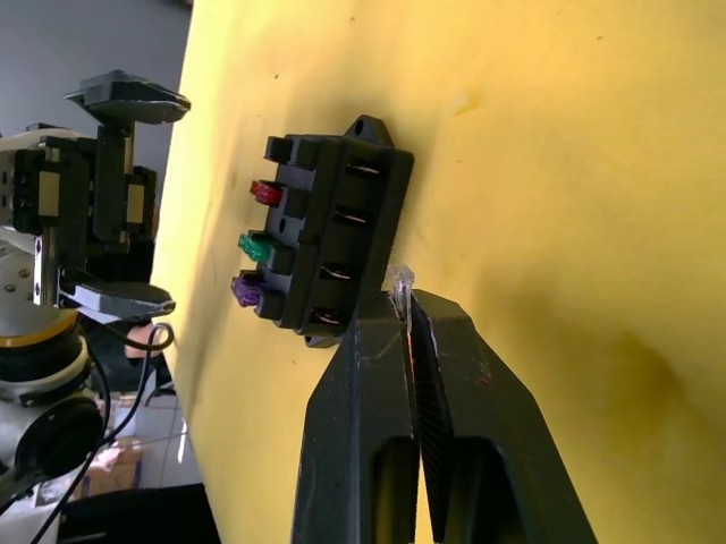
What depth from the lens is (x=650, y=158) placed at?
0.083m

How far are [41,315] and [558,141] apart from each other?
0.325 meters

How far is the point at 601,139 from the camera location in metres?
0.090

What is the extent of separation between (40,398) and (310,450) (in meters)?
0.348

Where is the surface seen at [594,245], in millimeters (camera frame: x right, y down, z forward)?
(47, -5, 90)

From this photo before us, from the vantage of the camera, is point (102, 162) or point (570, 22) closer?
point (570, 22)

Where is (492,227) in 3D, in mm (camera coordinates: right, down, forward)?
(33, -11, 112)

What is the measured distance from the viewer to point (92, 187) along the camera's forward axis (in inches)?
8.37

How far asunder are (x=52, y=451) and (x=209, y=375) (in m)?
0.144

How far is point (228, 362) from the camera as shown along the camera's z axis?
0.270 meters

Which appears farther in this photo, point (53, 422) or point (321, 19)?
point (53, 422)

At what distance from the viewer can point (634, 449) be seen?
8.0 cm

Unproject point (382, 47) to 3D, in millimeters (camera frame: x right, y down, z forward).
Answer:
(7, -82, 162)

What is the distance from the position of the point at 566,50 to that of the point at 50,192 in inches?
8.28

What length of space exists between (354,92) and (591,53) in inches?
3.97

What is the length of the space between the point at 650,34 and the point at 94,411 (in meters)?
0.412

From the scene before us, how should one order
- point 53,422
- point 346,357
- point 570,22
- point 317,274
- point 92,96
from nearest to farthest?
point 346,357, point 570,22, point 317,274, point 92,96, point 53,422

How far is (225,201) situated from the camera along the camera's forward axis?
1.037ft

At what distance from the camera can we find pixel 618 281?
85 mm

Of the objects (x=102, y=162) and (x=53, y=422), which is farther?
(x=53, y=422)

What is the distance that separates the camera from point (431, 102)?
137mm

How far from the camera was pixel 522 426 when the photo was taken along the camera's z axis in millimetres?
63

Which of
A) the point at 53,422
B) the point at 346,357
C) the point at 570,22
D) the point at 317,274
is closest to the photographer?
the point at 346,357
